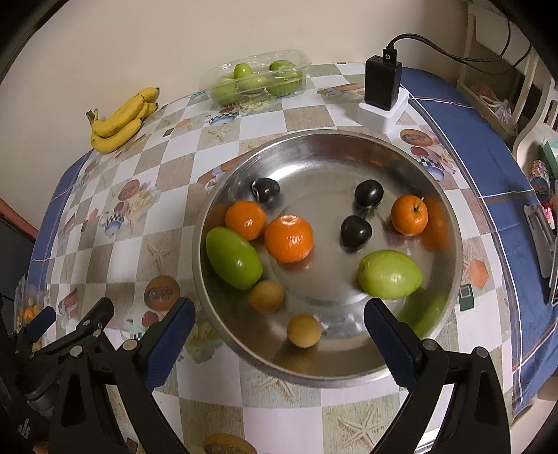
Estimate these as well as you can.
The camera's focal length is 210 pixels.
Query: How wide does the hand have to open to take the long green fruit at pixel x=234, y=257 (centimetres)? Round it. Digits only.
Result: 4
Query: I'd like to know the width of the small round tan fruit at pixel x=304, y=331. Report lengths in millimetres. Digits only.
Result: 26
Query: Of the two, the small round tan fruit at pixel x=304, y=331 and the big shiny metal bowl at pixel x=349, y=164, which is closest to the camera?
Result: small round tan fruit
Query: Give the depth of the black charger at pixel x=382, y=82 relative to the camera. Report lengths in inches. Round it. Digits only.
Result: 7
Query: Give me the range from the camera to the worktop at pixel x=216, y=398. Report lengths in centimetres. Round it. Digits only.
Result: 15
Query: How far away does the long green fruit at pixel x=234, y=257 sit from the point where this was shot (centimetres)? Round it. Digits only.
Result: 16
